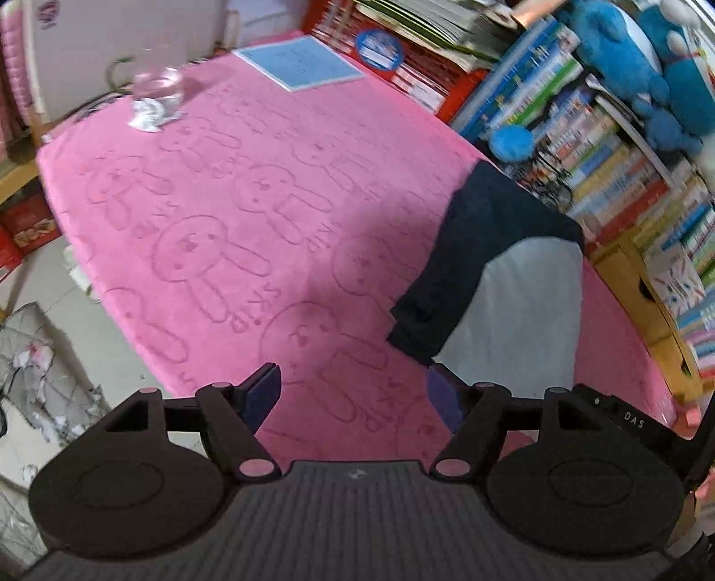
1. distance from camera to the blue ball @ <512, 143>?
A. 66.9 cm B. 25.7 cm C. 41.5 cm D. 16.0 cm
C
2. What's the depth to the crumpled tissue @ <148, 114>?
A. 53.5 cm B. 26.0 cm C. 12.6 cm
B
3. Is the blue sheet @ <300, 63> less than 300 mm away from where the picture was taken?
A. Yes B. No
B
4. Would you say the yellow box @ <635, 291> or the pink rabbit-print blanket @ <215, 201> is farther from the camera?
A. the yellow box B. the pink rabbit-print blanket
A
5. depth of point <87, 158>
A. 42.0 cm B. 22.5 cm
B
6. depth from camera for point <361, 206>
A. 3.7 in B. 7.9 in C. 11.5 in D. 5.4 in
C
